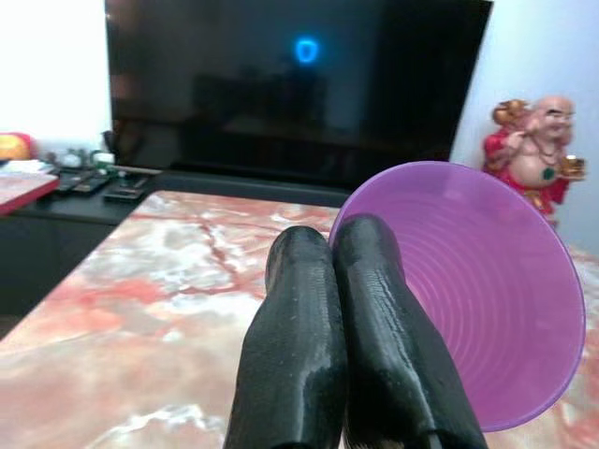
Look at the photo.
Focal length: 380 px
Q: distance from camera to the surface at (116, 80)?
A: About 0.982 m.
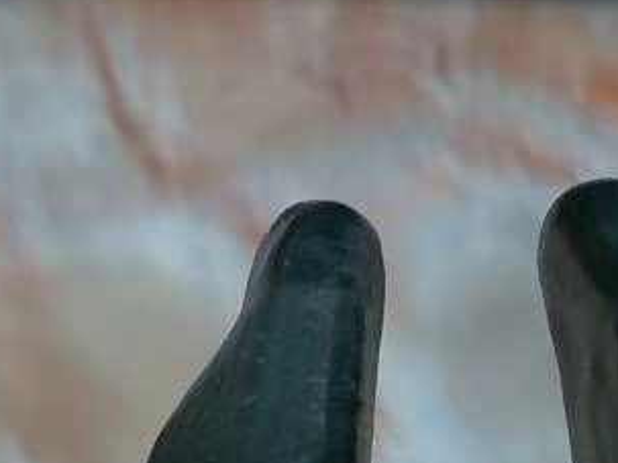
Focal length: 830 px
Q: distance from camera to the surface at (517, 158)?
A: About 0.483 m.
